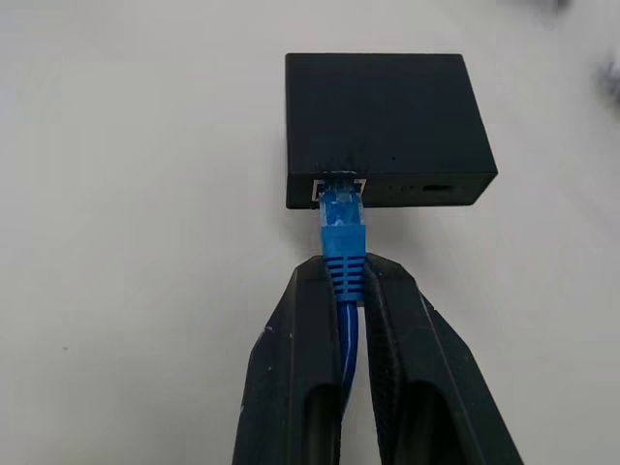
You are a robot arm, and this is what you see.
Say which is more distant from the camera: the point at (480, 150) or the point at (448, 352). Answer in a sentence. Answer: Looking at the point at (480, 150) and the point at (448, 352), the one further back is the point at (480, 150).
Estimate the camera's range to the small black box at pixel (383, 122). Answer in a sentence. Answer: The camera is separated from the small black box at pixel (383, 122) by 0.102 m.
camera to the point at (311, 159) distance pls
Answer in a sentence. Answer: Along the camera's viewing axis, the point at (311, 159) is 0.096 m out.
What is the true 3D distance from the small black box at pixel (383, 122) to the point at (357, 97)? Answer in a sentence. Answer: Measured in 3D, the distance from the small black box at pixel (383, 122) to the point at (357, 97) is 0.010 m.
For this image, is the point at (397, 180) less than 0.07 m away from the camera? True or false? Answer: false
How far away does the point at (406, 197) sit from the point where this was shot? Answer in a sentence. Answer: From the viewpoint of this photo, the point at (406, 197) is 0.106 m away.
